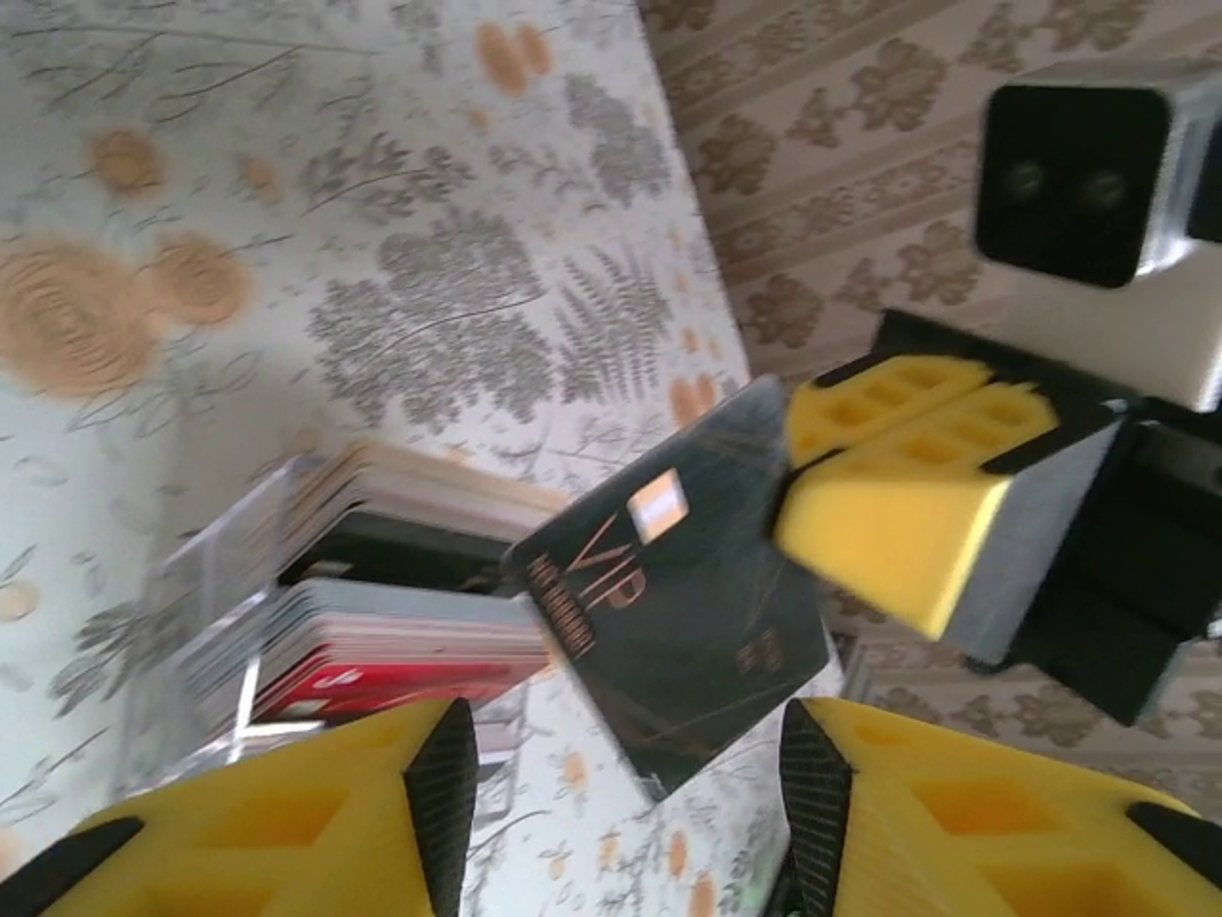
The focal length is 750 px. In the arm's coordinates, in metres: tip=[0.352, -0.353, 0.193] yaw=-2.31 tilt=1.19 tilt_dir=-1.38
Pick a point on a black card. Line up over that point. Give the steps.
Black card: at (659, 621)
Going straight down, the gripper lands at: (54, 750)
Offset right in the picture ≈ 0.033 m
Offset up in the picture ≈ 0.020 m
Picture right, in the arm's axes = (cos(yaw), sin(yaw)) = (cos(-2.31), sin(-2.31)) = (-0.674, -0.739)
Picture up, in the arm's axes = (-sin(yaw), cos(yaw)) = (0.739, -0.674)
Move = offset right · picture right + offset up · picture up = 0.033 · (-0.674, -0.739) + 0.020 · (0.739, -0.674) = (-0.007, -0.038) m
Goal = tip + move = (0.352, -0.353) + (-0.007, -0.038) = (0.345, -0.391) m
Distance to move = √((-0.007)² + (-0.038)²) = 0.039 m
Lined up before moving (within 0.02 m)? 0.039 ≥ 0.02, so no
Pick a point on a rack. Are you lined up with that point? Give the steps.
Rack: at (210, 574)
Going straight down, the gripper lands at: (54, 750)
Offset right in the picture ≈ 0.018 m
Offset up in the picture ≈ 0.045 m
Picture right, in the arm's axes = (cos(yaw), sin(yaw)) = (cos(-2.31), sin(-2.31)) = (-0.674, -0.739)
Picture up, in the arm's axes = (-sin(yaw), cos(yaw)) = (0.739, -0.674)
Move = offset right · picture right + offset up · picture up = 0.018 · (-0.674, -0.739) + 0.045 · (0.739, -0.674) = (0.021, -0.044) m
Goal = tip + move = (0.352, -0.353) + (0.021, -0.044) = (0.373, -0.397) m
Distance to move = √(0.021² + (-0.044)²) = 0.049 m
Lined up (within 0.02 m)? 0.049 ≥ 0.02, so no
